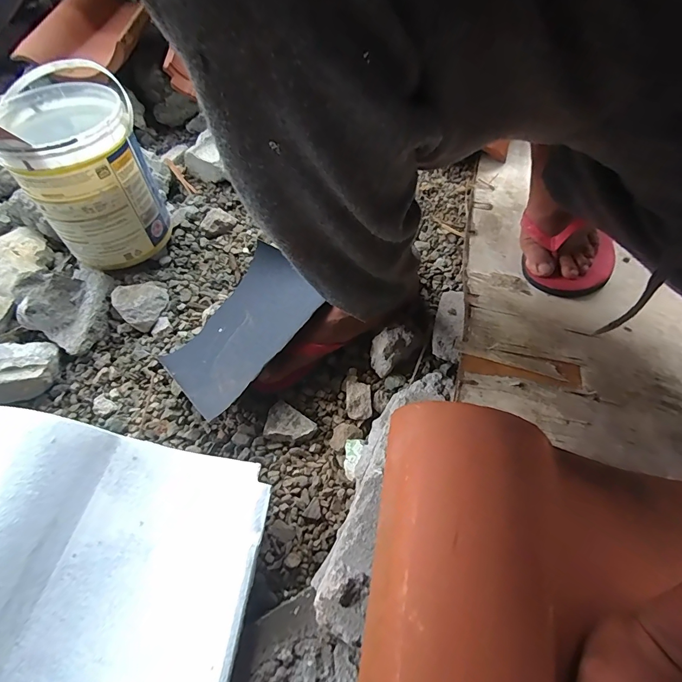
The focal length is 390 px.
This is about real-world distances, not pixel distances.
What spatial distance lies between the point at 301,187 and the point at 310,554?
0.359 m

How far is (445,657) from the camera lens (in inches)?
9.07

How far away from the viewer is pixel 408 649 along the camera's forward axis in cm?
23.7

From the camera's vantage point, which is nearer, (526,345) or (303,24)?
(303,24)

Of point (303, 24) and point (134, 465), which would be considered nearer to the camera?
point (303, 24)

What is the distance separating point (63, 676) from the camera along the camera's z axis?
0.327 meters

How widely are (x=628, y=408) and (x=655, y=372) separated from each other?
0.080m

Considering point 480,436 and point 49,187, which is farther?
point 49,187

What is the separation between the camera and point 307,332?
0.474 meters

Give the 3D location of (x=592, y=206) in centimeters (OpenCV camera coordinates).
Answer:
(29.4, -15.8, 46.3)

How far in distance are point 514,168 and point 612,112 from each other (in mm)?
427

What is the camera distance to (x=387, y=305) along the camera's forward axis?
1.525 ft

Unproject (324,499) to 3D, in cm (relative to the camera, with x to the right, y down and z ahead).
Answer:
(-2.0, 17.6, 43.6)

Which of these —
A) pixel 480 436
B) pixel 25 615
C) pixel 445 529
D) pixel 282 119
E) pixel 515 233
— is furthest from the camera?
pixel 515 233

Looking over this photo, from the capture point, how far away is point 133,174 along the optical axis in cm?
53.3

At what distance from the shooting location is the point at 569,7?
217mm

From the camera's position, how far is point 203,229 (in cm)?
66.7

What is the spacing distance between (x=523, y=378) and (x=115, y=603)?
0.443 meters

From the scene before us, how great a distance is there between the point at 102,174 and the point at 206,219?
0.191 meters

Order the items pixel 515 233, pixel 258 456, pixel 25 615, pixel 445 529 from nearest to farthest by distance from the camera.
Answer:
1. pixel 445 529
2. pixel 25 615
3. pixel 258 456
4. pixel 515 233

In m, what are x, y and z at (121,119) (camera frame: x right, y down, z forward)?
(-0.289, -0.291, 0.492)

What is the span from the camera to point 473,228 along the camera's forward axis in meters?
0.618

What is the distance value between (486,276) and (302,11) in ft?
1.493
